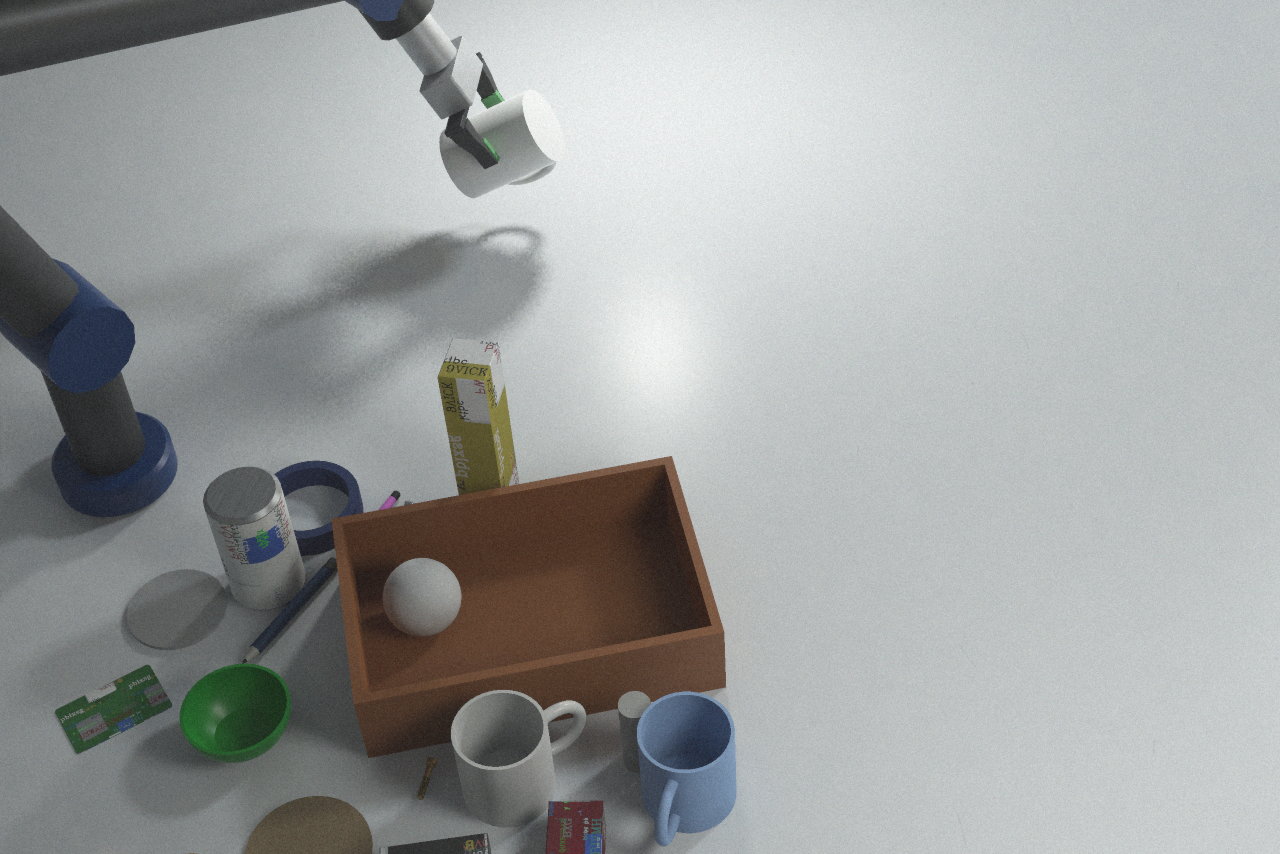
The estimated width of the bowl is 0.09 meters.
At full length, the card measures close to 0.09 meters.
Tip to tip, the can near x=254, y=537 measures about 0.13 meters.
A gripper closing on the can near x=254, y=537 needs an opening of about 0.06 meters.
Measured from the camera, the can near x=254, y=537 is 1.60 meters away.
